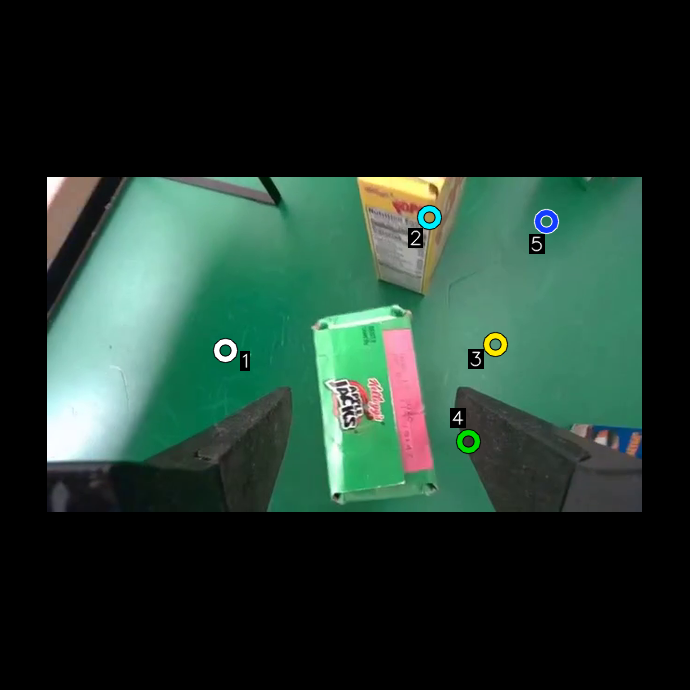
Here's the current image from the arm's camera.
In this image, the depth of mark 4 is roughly 97 mm.
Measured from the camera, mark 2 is 150 mm away.
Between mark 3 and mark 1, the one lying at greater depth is mark 1.
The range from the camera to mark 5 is 246 mm.
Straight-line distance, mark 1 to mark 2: 204 mm.
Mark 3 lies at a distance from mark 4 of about 159 mm.
